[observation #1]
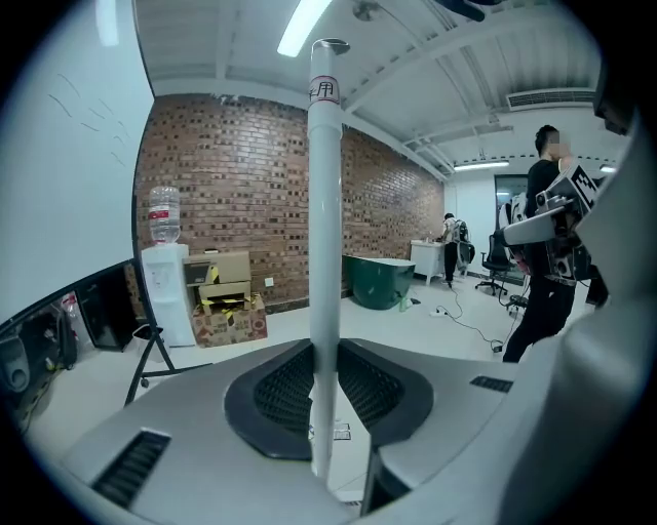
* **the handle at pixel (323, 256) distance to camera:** 0.10 m
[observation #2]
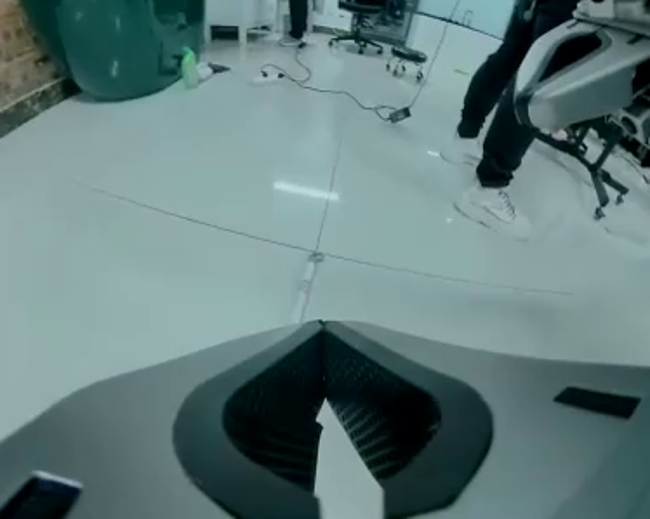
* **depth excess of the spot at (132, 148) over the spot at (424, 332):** 0.20 m
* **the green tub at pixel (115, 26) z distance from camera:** 0.61 m
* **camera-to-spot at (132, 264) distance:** 0.53 m
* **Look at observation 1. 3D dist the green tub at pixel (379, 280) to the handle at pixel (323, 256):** 1.62 m
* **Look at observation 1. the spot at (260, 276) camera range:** 1.53 m
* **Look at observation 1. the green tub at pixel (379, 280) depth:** 1.59 m
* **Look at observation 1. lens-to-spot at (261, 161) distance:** 1.34 m
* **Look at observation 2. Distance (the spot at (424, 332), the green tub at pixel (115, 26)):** 1.50 m
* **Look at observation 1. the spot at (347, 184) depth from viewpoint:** 1.88 m
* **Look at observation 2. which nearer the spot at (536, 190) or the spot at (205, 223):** the spot at (205, 223)
